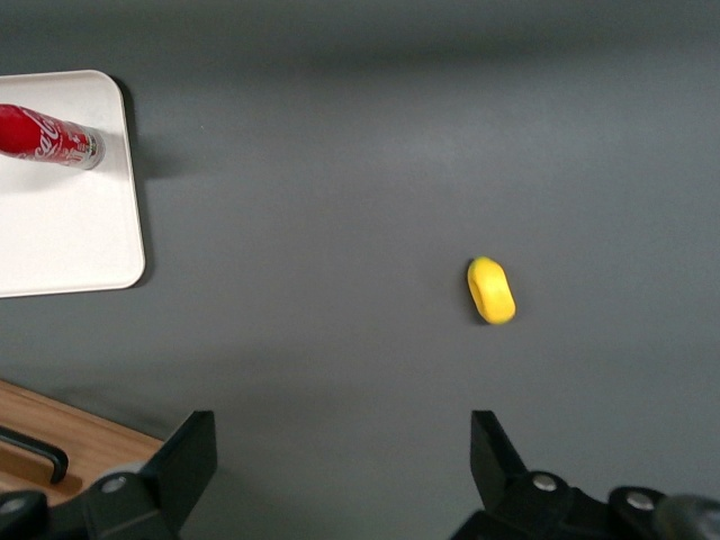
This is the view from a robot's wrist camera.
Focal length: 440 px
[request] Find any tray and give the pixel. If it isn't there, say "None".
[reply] (68, 235)
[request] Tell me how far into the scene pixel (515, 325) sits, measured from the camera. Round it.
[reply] Pixel (515, 325) sits about 0.57 m away.
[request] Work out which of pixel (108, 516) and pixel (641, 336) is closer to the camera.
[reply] Pixel (108, 516), it seems.
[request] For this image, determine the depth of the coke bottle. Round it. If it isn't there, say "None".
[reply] Estimated at 0.43 m.
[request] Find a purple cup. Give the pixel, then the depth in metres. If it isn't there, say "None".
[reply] None
